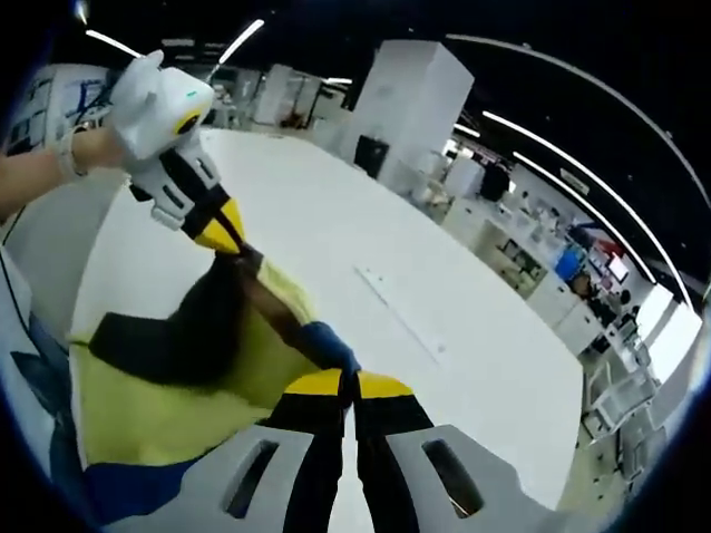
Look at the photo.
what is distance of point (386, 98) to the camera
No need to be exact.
2.5 m
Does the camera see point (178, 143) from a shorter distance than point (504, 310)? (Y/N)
Y
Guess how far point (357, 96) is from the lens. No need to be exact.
2.9 m
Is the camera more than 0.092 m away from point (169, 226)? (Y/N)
Y
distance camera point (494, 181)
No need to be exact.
3.4 m
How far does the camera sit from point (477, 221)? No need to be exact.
2.0 m
